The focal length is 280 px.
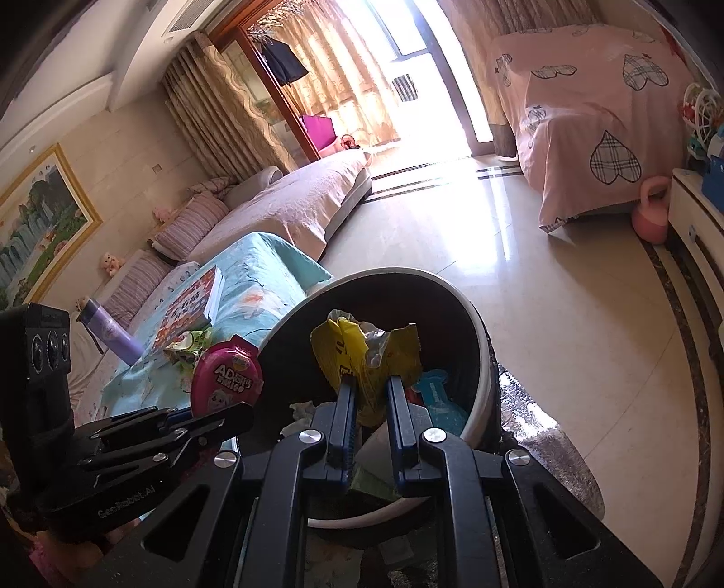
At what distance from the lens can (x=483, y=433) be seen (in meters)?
0.12

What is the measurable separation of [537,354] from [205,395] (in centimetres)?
71.9

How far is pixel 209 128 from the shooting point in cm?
195.4

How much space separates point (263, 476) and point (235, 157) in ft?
9.56

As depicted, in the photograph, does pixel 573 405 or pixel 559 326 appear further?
pixel 559 326

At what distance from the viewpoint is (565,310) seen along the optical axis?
2.138 ft

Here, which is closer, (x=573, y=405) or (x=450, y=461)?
(x=450, y=461)

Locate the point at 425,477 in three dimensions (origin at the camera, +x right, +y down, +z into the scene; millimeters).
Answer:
(16, 46, 66)

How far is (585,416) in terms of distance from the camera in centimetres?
44.8

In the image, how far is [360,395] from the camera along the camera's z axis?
0.11m

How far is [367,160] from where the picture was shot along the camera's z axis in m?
1.76

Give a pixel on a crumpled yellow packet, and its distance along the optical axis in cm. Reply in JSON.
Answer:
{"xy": [362, 348], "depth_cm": 11.5}

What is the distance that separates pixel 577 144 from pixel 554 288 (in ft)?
1.60

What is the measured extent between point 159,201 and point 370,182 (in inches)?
82.26

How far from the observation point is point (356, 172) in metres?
1.69

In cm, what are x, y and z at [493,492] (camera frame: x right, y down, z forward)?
(3.6, 5.2, 6.1)

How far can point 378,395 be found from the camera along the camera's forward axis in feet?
0.38

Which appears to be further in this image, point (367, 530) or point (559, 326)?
point (559, 326)
